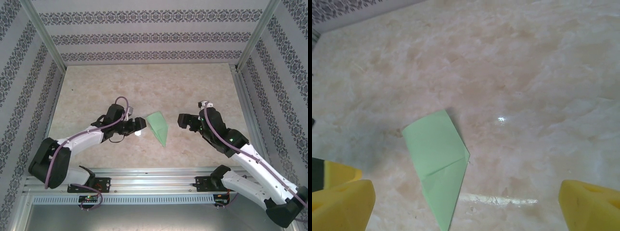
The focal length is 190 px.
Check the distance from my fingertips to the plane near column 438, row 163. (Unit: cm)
25.2 cm
